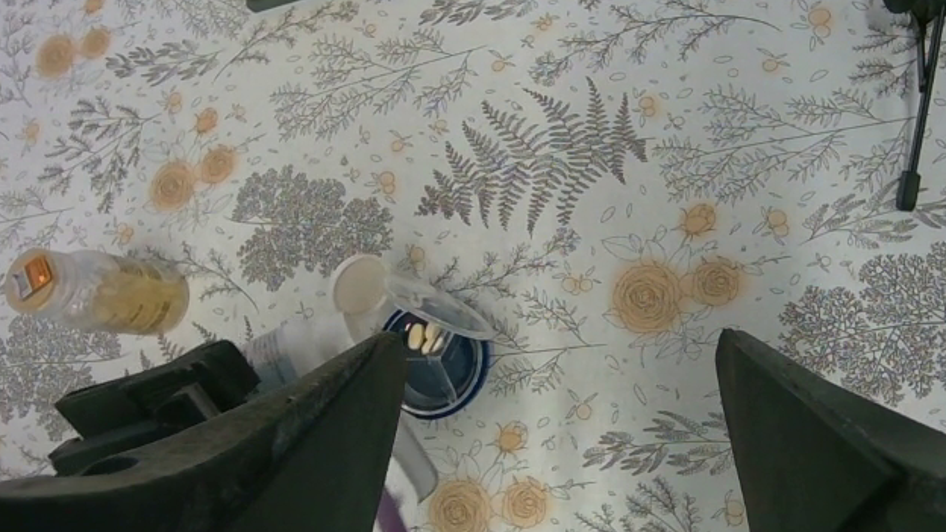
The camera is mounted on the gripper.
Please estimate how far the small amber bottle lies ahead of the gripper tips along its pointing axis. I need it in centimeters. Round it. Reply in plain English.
Roughly 17 centimetres.

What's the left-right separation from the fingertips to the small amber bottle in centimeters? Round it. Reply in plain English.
Roughly 28 centimetres to the left for the small amber bottle.

